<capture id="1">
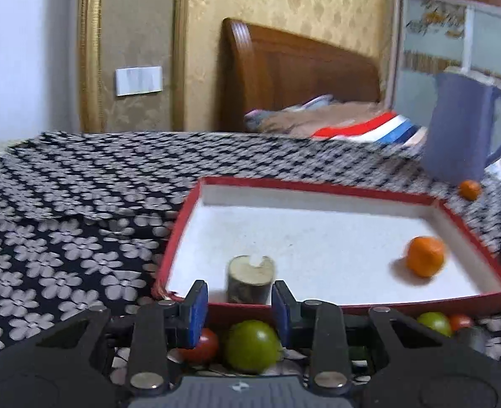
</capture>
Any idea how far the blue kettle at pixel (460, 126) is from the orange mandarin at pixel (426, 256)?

Estimated: 0.414m.

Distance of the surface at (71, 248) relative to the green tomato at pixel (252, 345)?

About 0.210m.

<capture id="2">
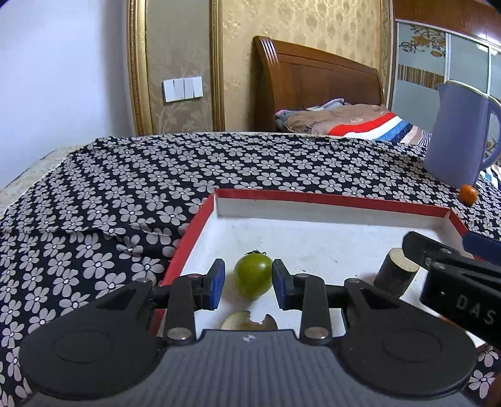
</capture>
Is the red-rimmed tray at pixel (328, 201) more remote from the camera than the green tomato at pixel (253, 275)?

Yes.

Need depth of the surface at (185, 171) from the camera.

The surface at (185, 171) sits about 0.385m away.

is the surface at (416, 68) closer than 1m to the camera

No.

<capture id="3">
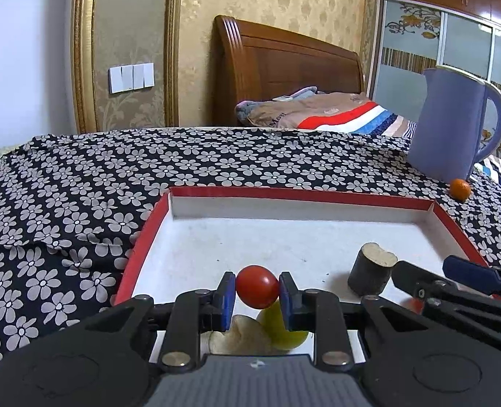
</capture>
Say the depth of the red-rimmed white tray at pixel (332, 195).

About 0.281m from the camera.

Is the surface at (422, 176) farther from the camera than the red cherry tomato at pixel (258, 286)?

Yes.

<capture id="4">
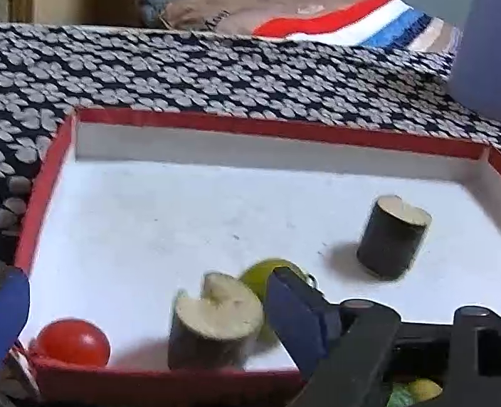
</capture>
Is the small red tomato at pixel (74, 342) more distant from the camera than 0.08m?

Yes.

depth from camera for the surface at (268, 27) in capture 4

Somewhere near 1.122m.

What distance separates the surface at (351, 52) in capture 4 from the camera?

It's 0.698m away.

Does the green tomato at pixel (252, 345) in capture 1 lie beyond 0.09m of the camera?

Yes.

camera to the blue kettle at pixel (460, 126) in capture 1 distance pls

Estimated at 0.517m.

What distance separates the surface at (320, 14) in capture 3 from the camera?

Close to 1.625m.

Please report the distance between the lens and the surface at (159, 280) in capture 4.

The surface at (159, 280) in capture 4 sits about 0.254m away.

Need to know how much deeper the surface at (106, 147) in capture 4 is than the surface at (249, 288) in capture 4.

About 0.097m.

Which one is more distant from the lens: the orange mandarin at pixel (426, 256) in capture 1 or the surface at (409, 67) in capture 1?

That's the surface at (409, 67) in capture 1.

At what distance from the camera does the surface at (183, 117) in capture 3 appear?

1.118m from the camera.

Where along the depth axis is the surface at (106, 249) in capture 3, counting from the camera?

0.223m from the camera.

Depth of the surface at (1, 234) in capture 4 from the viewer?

It's 0.251m away.

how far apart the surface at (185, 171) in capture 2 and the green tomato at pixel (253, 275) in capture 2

The distance is about 0.277m.

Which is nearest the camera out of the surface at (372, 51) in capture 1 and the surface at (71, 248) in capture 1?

The surface at (71, 248) in capture 1 is the nearer one.

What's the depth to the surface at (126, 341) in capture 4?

Looks like 0.217m.

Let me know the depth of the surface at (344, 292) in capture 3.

Roughly 0.212m.

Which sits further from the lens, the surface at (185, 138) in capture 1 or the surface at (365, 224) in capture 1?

The surface at (185, 138) in capture 1.

